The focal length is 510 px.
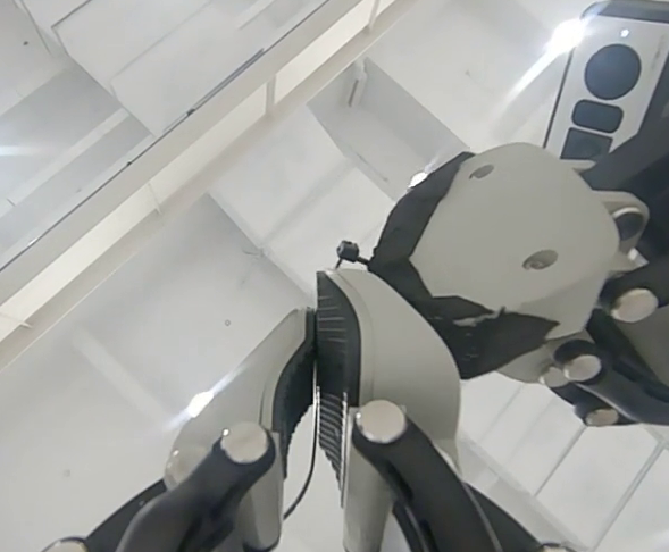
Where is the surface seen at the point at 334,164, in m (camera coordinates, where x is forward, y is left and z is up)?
(3.471, 0.014, 0.745)

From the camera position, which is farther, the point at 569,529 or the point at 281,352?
the point at 569,529

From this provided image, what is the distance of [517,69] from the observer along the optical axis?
390.9 cm

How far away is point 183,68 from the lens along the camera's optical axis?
298.9 cm

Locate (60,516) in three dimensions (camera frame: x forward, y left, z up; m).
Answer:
(2.682, 1.529, -1.340)

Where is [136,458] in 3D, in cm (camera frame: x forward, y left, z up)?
(286.0, 116.5, -107.3)

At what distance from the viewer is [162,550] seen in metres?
0.07

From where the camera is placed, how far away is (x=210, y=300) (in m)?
3.22

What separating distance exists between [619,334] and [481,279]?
0.06m

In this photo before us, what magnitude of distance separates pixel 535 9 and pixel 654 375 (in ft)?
15.04

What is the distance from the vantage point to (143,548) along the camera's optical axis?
71 mm

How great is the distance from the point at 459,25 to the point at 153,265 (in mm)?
2878

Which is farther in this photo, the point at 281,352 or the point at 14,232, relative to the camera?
the point at 14,232

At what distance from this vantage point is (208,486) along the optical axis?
0.08m

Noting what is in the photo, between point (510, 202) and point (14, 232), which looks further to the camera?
point (14, 232)

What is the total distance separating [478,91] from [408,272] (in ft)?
13.25

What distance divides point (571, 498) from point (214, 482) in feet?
11.90

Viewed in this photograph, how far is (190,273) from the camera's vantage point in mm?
3263

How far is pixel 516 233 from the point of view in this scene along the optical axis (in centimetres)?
14.1

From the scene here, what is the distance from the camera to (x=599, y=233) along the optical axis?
136mm

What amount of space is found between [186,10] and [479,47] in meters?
2.14
